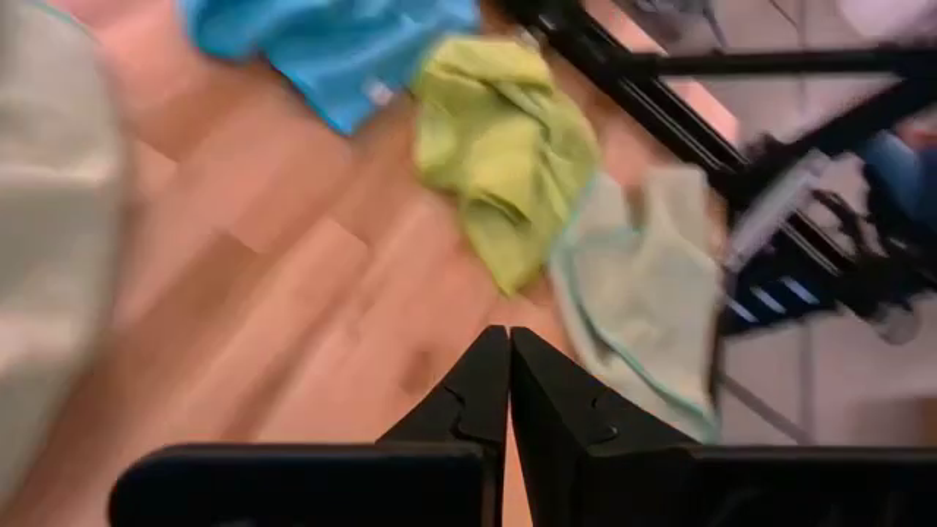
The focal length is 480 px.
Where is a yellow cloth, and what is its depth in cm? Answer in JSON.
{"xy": [505, 144], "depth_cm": 40.7}
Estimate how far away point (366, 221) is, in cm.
33.3
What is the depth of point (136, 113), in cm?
28.8
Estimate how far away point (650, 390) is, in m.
0.370
